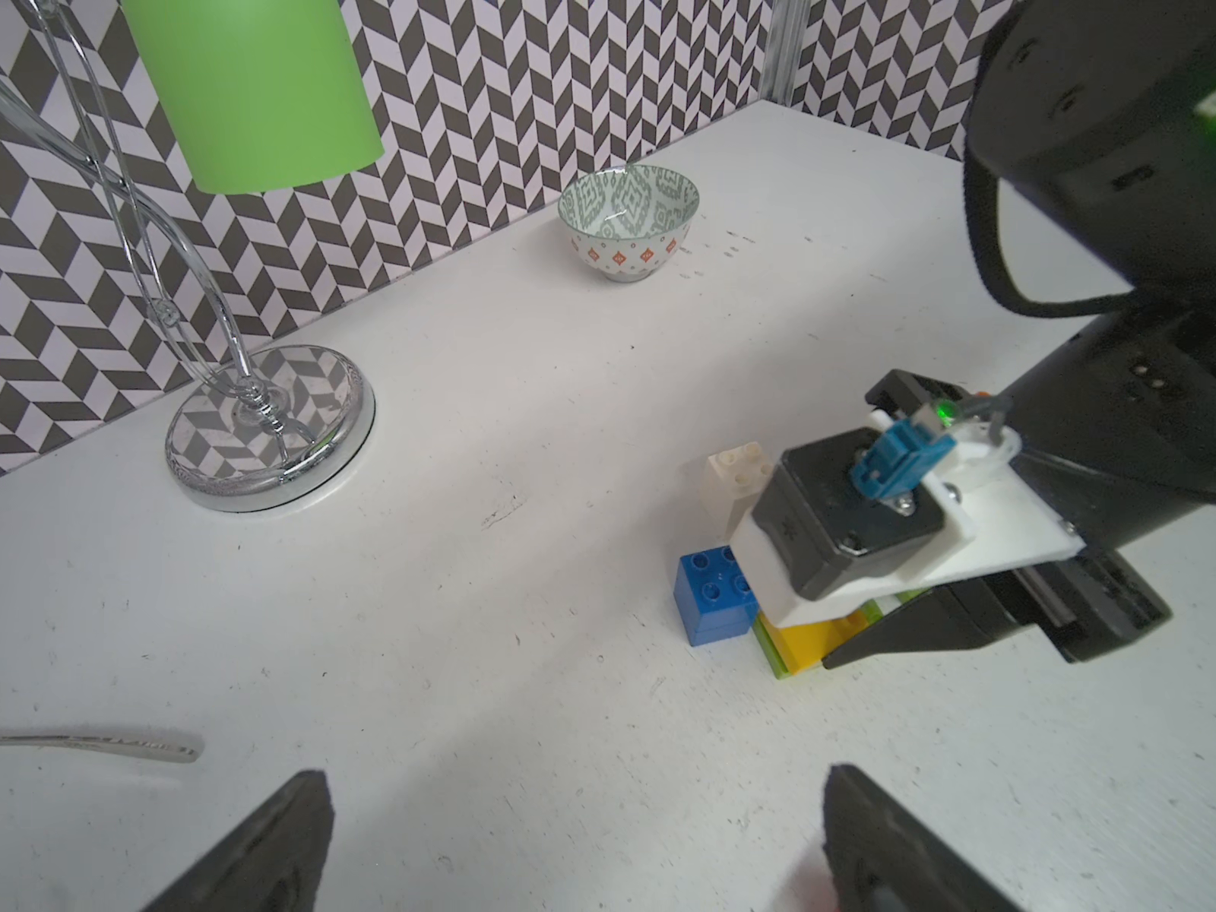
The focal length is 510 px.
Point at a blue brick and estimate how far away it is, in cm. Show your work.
Position in the image: (715, 600)
Endpoints: (703, 551), (725, 638)
Span in pixels = √((725 - 703)² + (638 - 551)²) = 90 px
Actual span ≈ 4.2 cm
Depth = focal length × actual span / span in pixels = 510 × 4.2 / 90 = 23.8 cm
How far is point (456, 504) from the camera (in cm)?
32.7
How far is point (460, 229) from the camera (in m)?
0.505
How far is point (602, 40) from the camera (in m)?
0.493
